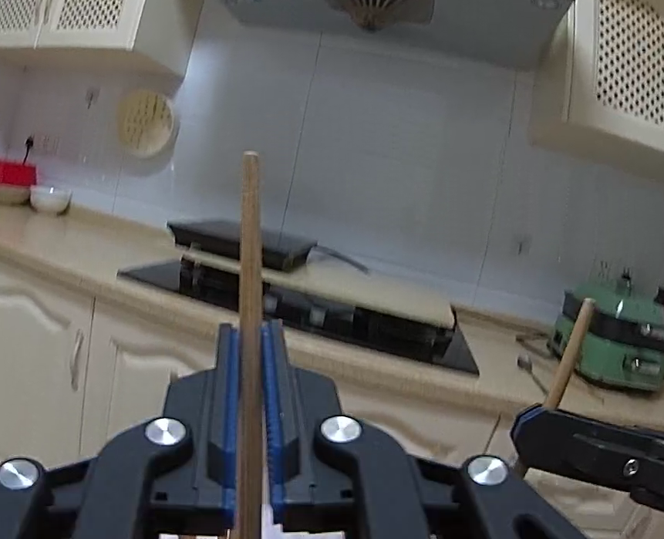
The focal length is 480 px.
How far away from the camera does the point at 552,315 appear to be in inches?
51.20

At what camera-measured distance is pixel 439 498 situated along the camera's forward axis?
0.07 meters

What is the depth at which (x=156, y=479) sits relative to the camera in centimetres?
7.3

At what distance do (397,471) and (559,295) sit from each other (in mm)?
1388

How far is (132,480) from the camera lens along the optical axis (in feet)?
0.22

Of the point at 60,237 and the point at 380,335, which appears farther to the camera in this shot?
the point at 60,237

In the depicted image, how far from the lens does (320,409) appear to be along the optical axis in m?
0.09

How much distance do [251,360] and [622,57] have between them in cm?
117.7

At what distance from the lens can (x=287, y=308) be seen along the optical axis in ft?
3.15

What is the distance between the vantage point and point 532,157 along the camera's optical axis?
1257 mm

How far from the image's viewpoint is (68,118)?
1471mm

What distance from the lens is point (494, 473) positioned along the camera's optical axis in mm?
73

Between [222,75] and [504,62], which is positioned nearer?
[504,62]

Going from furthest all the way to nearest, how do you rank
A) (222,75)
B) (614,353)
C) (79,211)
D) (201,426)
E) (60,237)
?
(79,211), (222,75), (60,237), (614,353), (201,426)

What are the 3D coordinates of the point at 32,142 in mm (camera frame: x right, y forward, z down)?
(-1137, 1510, -476)

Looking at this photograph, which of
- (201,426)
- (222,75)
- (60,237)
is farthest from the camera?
(222,75)

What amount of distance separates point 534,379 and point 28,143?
1830mm

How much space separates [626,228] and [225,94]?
4.286 ft

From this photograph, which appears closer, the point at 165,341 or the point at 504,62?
the point at 165,341

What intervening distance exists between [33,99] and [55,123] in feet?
0.57

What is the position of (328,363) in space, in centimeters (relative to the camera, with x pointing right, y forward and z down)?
(-0.4, 81.0, 16.2)

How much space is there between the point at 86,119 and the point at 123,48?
495 mm

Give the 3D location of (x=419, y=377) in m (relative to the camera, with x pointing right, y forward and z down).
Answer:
(0.155, 0.800, 0.186)
